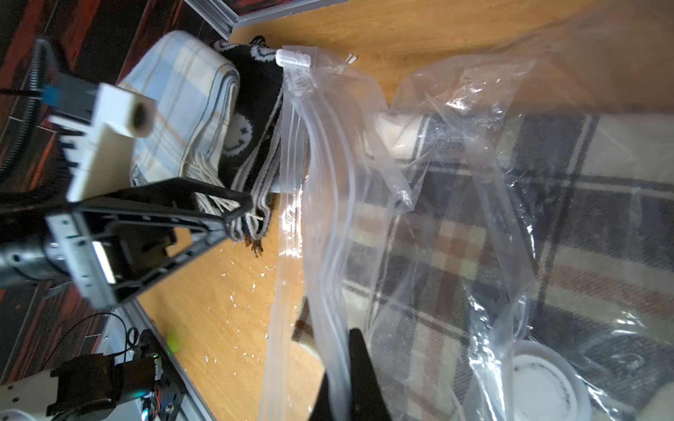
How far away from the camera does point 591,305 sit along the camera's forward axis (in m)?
0.168

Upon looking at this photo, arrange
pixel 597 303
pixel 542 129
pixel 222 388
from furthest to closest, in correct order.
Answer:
1. pixel 222 388
2. pixel 542 129
3. pixel 597 303

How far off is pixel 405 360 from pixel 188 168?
35.0cm

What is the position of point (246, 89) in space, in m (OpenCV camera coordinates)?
(-0.135, -0.165, 0.350)

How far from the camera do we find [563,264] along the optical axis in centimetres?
18.0

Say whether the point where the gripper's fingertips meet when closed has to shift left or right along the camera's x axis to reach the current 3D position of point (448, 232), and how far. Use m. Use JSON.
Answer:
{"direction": "right", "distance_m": 0.106}

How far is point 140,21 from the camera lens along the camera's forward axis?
535 mm

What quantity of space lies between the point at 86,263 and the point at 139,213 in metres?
0.044

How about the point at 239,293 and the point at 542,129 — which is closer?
the point at 542,129

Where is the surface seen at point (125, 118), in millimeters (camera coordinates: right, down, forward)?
(-148, -59, 164)

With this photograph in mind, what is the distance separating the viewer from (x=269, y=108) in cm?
33.6

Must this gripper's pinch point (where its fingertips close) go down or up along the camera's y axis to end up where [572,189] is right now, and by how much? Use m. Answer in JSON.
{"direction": "up", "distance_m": 0.065}

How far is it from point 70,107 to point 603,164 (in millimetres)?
383

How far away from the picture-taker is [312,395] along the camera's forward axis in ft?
0.986

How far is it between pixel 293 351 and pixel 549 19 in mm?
476

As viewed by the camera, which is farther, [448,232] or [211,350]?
[211,350]

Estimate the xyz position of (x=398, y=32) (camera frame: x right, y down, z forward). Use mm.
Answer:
(90, -243, 347)

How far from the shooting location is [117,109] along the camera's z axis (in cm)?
16.3

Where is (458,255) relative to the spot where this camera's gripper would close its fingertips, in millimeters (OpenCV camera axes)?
(112, -11, 125)

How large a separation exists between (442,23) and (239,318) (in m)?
0.510

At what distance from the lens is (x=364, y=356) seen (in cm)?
7.8

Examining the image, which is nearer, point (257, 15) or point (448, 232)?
point (448, 232)

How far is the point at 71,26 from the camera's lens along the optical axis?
0.461m

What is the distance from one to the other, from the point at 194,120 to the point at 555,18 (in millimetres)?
447

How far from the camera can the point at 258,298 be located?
1.252 feet

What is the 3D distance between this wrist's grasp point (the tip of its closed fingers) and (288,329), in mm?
279

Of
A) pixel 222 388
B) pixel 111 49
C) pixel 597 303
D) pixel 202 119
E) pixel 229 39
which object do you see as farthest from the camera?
pixel 229 39
